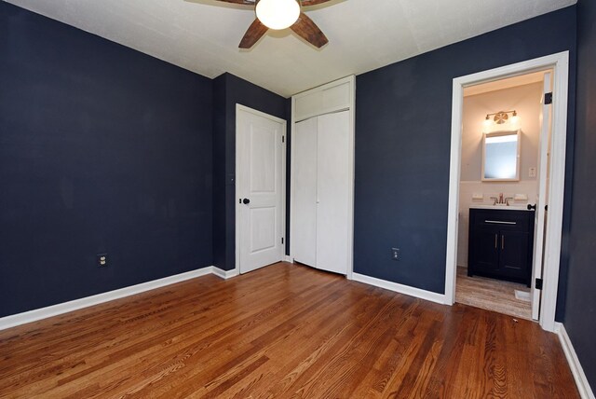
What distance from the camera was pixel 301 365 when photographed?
5.16 ft

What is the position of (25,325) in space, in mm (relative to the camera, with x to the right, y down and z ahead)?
(-2215, 1026, 1979)

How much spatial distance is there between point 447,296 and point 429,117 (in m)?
1.82

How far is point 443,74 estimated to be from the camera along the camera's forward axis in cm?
244

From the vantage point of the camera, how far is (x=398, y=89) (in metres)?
2.73

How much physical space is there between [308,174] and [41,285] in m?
2.98

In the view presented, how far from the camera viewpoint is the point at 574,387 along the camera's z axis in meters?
1.39

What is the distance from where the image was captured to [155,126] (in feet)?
9.05

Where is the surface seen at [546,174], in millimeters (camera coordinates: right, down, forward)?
(2052, -204, 2012)

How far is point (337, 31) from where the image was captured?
86.9 inches

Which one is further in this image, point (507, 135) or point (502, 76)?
point (507, 135)

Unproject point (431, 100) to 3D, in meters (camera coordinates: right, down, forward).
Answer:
(1.38, -1.02, 2.51)

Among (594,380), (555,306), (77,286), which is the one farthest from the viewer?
(77,286)

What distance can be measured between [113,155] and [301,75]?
90.3 inches

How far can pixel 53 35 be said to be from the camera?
212 centimetres

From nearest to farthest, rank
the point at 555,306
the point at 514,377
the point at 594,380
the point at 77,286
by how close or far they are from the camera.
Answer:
the point at 594,380 < the point at 514,377 < the point at 555,306 < the point at 77,286

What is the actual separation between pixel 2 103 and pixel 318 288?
325 centimetres

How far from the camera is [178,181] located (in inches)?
116

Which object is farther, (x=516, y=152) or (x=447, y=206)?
(x=516, y=152)

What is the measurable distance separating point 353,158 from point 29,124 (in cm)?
312

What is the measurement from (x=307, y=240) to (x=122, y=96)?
2793 mm

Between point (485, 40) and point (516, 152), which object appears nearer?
point (485, 40)

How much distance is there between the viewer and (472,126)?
11.8 ft
